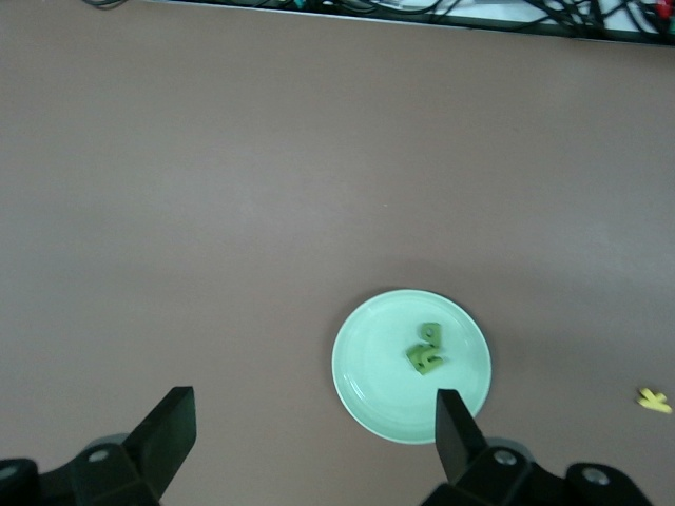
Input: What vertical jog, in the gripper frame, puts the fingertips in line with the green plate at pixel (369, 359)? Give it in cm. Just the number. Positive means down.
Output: 10.9
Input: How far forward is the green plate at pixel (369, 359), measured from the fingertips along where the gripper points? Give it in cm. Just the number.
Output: 37.8
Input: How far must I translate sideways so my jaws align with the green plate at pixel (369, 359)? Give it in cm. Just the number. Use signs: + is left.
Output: -4.8
